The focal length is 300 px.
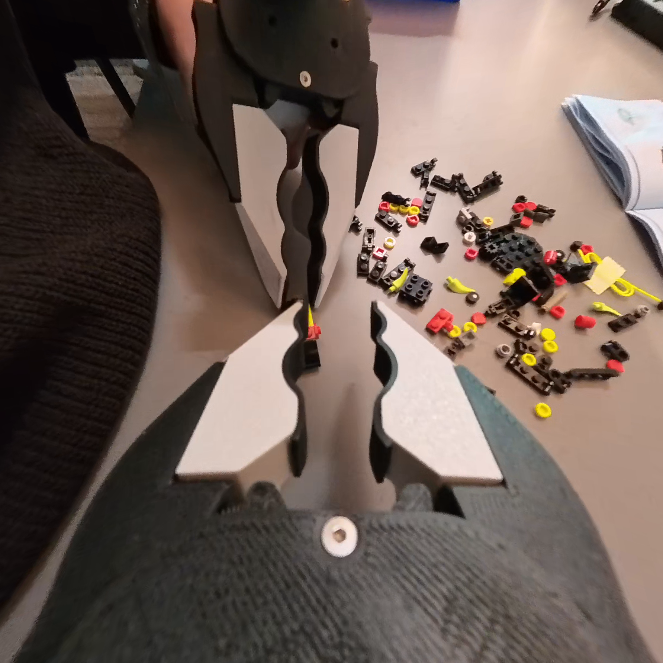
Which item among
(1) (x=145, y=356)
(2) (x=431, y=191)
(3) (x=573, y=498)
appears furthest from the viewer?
(2) (x=431, y=191)

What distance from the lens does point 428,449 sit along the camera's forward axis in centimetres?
6.7

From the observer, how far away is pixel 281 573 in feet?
0.151

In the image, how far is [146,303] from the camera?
18.0cm

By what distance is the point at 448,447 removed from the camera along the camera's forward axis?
0.068 metres

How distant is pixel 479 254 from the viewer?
0.211 meters

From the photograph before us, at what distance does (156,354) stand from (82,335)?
0.037 m

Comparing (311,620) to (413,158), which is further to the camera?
(413,158)

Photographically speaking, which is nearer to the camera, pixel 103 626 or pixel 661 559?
pixel 103 626

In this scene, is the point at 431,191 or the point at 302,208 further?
the point at 431,191

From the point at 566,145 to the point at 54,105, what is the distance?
0.443 m

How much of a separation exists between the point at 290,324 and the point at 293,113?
12.5 cm

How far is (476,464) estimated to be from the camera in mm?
64

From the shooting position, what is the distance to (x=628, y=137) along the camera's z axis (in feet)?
0.783

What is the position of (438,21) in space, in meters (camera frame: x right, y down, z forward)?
(0.121, -0.349, 0.332)

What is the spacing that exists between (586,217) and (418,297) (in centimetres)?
16.3

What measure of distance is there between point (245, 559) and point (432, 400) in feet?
0.179

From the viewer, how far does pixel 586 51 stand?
1.032 feet

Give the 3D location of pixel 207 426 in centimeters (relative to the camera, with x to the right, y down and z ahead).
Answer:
(-3.0, 2.3, 7.4)

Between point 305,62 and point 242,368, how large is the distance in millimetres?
142

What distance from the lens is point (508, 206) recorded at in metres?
0.231

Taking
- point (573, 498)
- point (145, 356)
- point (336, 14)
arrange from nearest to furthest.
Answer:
point (573, 498) < point (336, 14) < point (145, 356)

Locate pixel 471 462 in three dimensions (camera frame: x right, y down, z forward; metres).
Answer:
(0.031, 0.029, 0.065)
